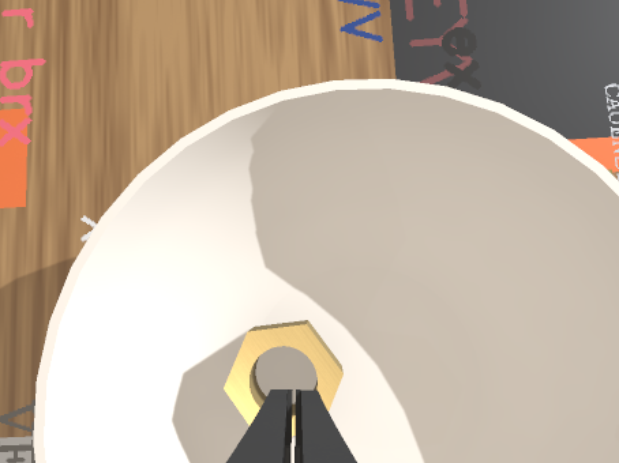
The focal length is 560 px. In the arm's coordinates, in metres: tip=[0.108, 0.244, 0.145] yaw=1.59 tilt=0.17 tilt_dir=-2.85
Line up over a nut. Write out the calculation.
Nut: pixel (266, 338)
Going straight down, the gripper lands at: (302, 362)
Offset right in the image ≈ -0.011 m
Offset up in the image ≈ 0.009 m
Image right, in the arm's axes = (cos(yaw), sin(yaw)) = (cos(1.59), sin(1.59)) = (-0.019, 1.000)
Image up, in the arm's axes = (-sin(yaw), cos(yaw)) = (-1.000, -0.019)
Move = offset right · image right + offset up · image up = -0.011 · (-0.019, 1.000) + 0.009 · (-1.000, -0.019) = (-0.009, -0.011) m
New position = tip + move = (0.108, 0.244) + (-0.009, -0.011) = (0.099, 0.233) m
Length of the move = √((-0.009)² + (-0.011)²) = 0.014 m
Lined up already (within 0.02 m)? 0.014 < 0.02, so yes
